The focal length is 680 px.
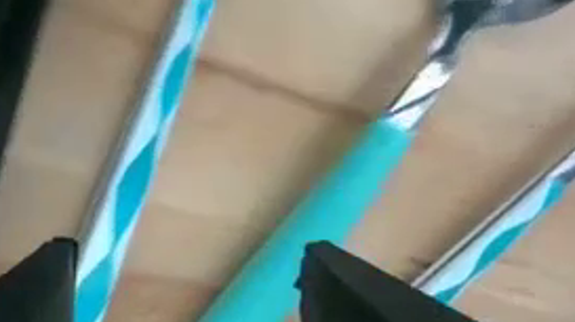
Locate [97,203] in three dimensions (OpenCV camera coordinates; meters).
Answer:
(-0.050, 0.011, 0.175)

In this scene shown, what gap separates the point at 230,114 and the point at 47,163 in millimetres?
49

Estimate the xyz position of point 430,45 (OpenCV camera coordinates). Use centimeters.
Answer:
(3.4, -2.9, 18.2)

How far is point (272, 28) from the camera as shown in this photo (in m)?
0.169

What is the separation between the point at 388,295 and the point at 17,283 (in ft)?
0.151

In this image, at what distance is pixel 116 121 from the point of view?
0.555ft

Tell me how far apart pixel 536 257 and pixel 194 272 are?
10.3 cm

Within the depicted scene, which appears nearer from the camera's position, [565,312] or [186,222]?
[186,222]

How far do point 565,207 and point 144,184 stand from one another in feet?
0.405

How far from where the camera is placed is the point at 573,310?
24.0 cm

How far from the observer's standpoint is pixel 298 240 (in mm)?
189

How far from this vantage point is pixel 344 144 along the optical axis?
0.620ft

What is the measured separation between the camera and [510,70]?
0.192m

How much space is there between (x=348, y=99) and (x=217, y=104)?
0.034m

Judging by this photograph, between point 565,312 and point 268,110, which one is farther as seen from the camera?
point 565,312

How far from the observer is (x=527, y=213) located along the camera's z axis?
0.675 feet

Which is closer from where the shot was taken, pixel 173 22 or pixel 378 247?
pixel 173 22

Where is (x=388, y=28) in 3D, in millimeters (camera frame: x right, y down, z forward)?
(24, -33, 177)

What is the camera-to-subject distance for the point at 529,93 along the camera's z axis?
7.74 inches

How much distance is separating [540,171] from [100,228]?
123 mm

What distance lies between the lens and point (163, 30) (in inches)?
6.38
